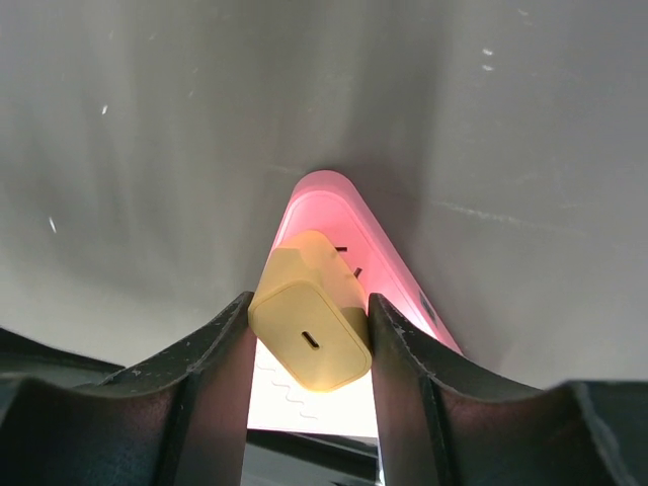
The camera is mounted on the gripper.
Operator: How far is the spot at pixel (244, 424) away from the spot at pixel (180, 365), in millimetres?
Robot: Approximately 42 millimetres.
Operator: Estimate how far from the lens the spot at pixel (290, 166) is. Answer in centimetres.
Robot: 18.0 centimetres, roughly.
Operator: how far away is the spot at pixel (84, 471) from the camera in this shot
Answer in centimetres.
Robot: That's 4.3 centimetres.
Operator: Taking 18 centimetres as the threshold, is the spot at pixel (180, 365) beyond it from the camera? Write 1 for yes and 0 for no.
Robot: 0
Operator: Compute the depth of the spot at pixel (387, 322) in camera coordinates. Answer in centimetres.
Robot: Around 11.1 centimetres.
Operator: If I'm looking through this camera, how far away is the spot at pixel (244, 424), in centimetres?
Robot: It's roughly 11.3 centimetres from the lens.
